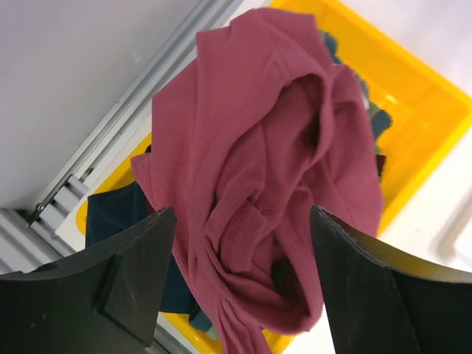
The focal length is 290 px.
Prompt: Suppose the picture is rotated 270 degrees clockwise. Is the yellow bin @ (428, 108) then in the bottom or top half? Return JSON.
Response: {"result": "top"}

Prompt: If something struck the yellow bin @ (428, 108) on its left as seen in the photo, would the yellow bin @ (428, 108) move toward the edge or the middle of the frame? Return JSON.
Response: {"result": "the edge"}

